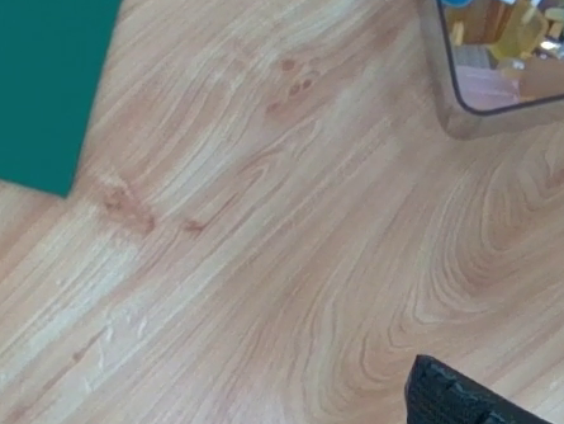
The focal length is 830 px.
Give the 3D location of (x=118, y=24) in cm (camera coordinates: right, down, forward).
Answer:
(-7.3, -8.2, 36.3)

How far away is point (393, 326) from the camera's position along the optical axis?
341 mm

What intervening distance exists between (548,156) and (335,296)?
10.0 cm

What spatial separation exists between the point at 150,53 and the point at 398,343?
162 millimetres

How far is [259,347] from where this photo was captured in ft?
1.133

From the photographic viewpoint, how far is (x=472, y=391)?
0.125 metres

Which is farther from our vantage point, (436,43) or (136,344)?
(136,344)

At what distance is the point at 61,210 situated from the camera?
14.11 inches

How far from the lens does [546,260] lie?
338mm

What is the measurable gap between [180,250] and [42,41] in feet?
0.362

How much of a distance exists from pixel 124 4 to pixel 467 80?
0.150m

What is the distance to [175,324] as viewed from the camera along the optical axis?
349 mm

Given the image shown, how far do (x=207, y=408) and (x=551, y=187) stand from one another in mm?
165

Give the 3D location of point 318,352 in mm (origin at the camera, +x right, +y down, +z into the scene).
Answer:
(14, 58, 343)

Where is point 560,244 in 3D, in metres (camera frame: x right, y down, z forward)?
(0.107, 0.013, 0.339)

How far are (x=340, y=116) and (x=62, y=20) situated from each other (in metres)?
0.128

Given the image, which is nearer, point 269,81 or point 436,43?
point 436,43

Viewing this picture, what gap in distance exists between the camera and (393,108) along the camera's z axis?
1.146 ft

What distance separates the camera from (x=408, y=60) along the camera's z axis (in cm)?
35.1

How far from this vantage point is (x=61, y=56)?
0.357 meters
